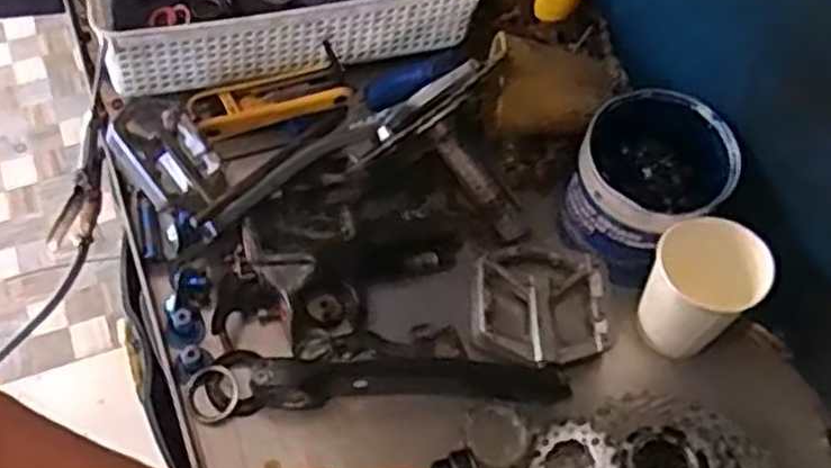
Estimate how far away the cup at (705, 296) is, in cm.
57.9
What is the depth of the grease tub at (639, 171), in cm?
62.6
